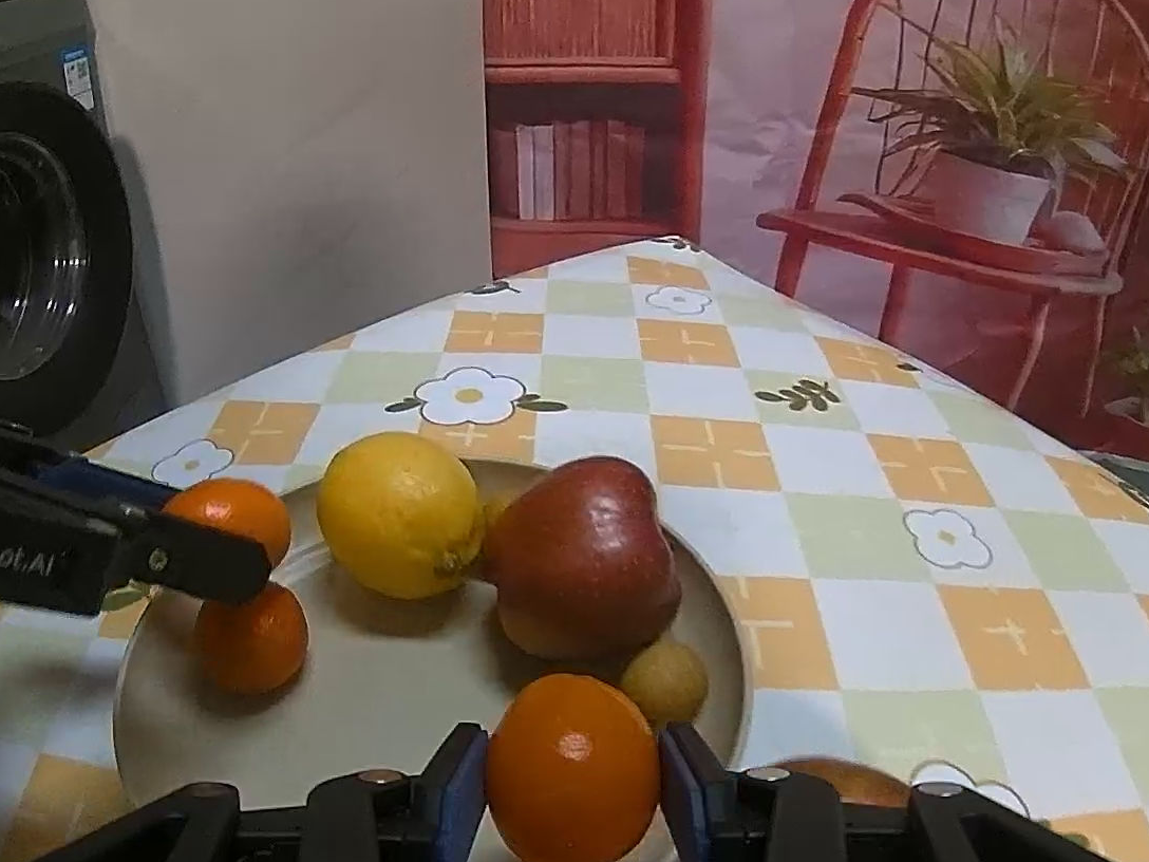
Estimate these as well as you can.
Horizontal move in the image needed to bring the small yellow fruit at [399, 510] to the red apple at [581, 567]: right.
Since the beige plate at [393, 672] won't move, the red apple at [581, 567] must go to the left in the image to meet it.
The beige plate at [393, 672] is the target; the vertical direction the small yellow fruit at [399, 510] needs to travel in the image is down.
